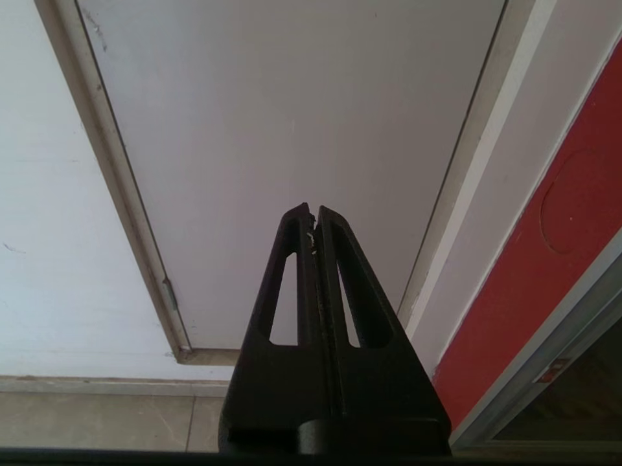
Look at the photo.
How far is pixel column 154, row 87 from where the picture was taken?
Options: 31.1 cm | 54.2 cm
54.2 cm
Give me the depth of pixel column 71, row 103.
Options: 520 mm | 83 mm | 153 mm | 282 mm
520 mm
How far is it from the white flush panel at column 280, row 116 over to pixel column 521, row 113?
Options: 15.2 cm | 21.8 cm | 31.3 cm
31.3 cm
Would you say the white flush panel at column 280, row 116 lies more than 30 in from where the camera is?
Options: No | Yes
No
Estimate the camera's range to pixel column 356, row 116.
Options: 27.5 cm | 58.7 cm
58.7 cm
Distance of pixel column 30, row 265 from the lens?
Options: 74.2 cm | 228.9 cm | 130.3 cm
74.2 cm
